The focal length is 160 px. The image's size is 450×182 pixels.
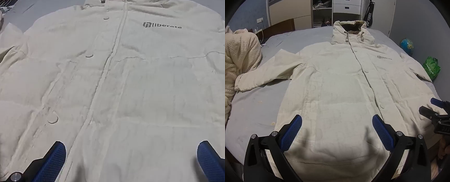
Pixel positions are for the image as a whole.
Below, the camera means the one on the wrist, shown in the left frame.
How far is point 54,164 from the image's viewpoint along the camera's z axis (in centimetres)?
9.4

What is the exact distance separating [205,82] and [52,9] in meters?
0.67

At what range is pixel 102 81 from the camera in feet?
0.77

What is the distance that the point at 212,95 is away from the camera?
170 millimetres

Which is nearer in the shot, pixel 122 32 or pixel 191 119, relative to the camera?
pixel 191 119

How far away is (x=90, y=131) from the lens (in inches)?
6.92

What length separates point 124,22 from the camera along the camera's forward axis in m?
0.35

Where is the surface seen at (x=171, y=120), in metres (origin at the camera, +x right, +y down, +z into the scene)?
(0.062, 0.031, 0.159)

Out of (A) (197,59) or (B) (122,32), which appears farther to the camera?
(B) (122,32)

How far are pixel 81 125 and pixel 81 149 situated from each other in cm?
3.5

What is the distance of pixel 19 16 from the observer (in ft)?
2.32

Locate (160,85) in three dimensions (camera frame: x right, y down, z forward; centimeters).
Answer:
(6.2, -0.8, 20.1)

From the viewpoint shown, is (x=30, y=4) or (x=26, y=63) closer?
(x=26, y=63)

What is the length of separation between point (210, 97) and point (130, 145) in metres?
0.11

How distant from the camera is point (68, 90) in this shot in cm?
23.5

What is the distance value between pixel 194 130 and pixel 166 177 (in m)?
0.06

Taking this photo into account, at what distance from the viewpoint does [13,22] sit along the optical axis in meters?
0.67
